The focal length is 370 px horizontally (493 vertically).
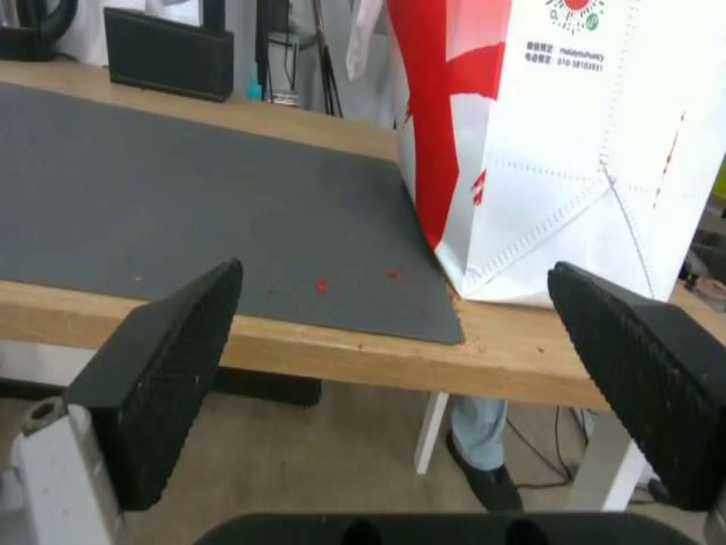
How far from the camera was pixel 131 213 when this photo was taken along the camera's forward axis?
32.3 cm

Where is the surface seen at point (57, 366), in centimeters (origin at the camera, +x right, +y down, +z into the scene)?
(-90.8, 20.7, 107.8)

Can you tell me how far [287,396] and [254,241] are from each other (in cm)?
107.5

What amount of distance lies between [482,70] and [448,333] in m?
0.152

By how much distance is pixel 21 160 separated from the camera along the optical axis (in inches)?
14.08

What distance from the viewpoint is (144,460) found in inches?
2.78

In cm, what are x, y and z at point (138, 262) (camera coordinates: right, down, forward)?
(-16.8, -0.6, 27.2)

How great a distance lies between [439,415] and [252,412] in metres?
0.634

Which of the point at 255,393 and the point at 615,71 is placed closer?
the point at 615,71

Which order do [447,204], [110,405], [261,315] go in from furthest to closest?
[447,204]
[261,315]
[110,405]

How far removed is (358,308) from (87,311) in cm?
17.4

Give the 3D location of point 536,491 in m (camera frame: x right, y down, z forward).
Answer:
(0.582, 0.555, 1.241)

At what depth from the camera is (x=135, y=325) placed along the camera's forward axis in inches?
3.26

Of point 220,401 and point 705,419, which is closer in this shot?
point 705,419

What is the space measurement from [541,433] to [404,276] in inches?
54.47

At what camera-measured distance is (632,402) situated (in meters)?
0.086

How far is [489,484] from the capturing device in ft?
3.920

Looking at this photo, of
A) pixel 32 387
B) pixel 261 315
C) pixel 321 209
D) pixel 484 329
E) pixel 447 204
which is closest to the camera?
pixel 261 315

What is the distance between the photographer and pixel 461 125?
0.977ft

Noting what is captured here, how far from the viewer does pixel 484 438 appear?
46.28 inches

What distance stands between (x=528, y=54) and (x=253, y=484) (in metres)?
1.104

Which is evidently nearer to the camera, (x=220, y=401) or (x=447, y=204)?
(x=447, y=204)

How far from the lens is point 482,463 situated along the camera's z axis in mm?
1197
